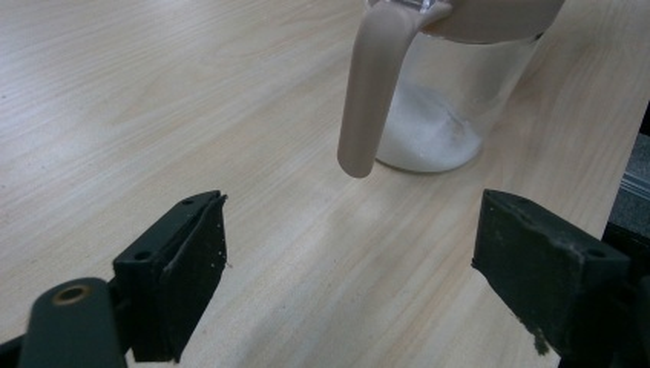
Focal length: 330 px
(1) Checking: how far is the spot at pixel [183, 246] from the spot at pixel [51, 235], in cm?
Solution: 11.8 cm
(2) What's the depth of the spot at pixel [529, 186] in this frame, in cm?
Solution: 18.0 cm
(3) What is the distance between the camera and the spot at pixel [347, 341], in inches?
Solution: 4.9 in
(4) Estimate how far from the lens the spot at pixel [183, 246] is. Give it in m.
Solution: 0.072 m
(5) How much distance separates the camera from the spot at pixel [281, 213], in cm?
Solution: 16.1 cm
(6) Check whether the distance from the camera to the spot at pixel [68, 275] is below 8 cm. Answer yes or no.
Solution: No
